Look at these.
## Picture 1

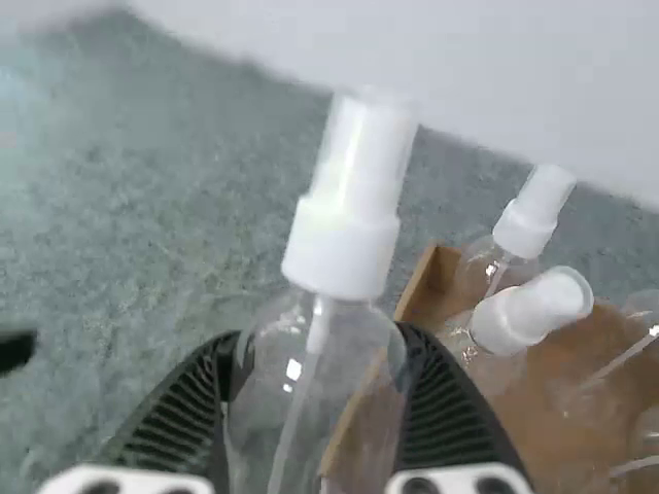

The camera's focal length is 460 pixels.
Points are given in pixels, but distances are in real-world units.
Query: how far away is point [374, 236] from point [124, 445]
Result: 61 mm
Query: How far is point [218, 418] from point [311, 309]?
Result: 29 mm
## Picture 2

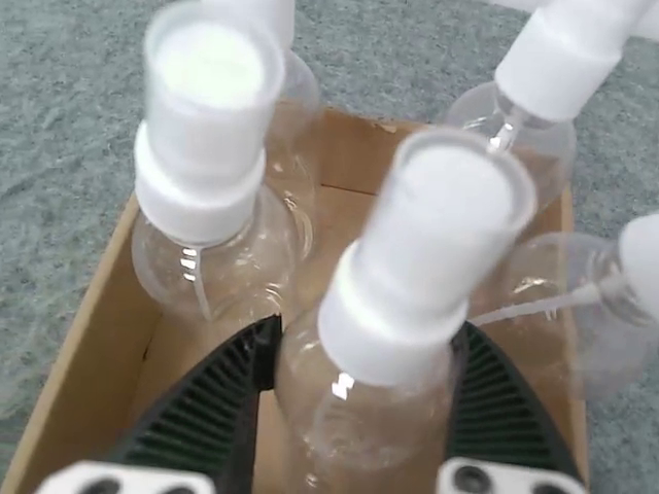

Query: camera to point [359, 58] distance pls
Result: 329 mm
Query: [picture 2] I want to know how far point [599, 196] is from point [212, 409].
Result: 265 mm
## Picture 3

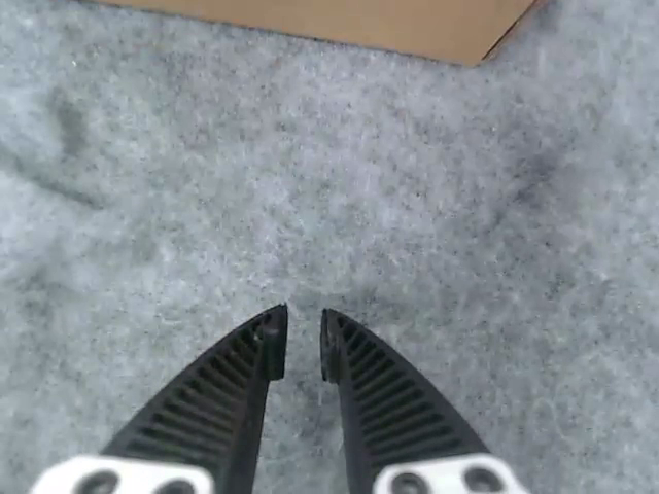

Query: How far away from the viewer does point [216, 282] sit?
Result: 175 mm
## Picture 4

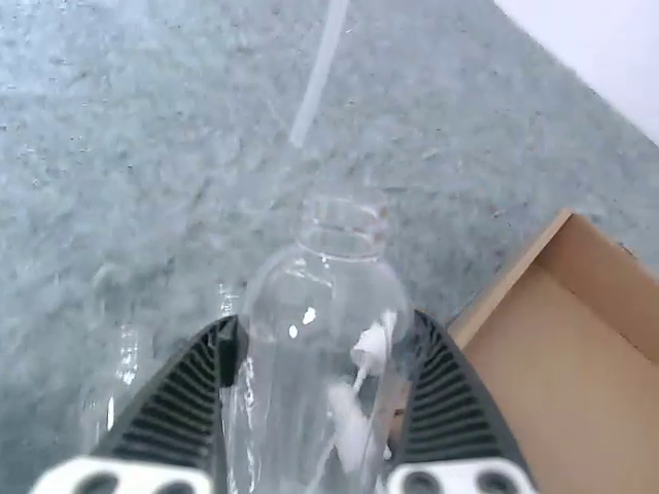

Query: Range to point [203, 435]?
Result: 86 mm
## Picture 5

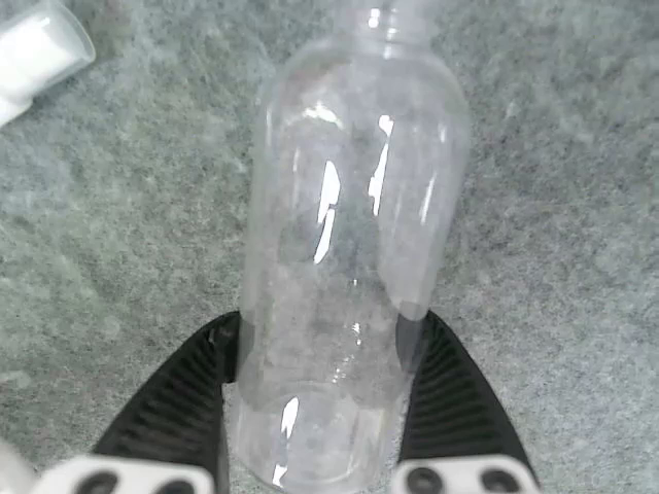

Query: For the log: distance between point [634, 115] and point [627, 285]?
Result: 61 mm
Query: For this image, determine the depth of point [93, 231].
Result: 158 mm
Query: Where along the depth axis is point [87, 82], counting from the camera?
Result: 140 mm
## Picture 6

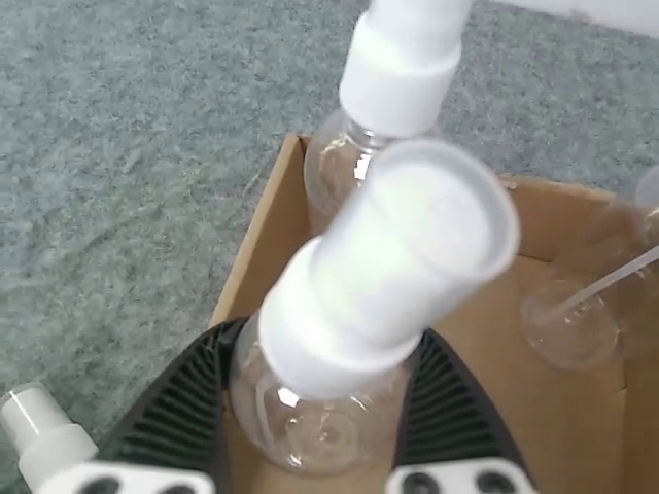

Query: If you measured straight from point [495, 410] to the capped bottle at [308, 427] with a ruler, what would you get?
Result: 43 mm
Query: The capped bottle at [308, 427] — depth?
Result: 109 mm
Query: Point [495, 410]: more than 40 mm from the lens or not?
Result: yep
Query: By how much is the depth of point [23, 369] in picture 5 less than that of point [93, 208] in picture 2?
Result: 46 mm
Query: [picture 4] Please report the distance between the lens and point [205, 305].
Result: 242 mm
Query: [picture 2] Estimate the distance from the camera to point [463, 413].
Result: 88 mm
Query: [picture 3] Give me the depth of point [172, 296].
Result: 172 mm
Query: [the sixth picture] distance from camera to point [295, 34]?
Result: 344 mm
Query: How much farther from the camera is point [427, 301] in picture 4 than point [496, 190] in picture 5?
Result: 125 mm
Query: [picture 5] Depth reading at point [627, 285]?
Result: 169 mm
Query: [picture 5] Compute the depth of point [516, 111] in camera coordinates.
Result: 143 mm
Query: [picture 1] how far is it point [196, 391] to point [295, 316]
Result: 26 mm
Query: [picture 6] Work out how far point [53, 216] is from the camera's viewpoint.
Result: 277 mm
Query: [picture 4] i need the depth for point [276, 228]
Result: 270 mm
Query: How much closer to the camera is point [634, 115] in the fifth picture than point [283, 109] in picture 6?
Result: 171 mm
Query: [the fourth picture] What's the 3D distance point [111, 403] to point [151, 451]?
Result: 156 mm
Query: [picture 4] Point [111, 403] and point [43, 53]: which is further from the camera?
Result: point [43, 53]
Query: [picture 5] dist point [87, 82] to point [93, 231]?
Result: 48 mm
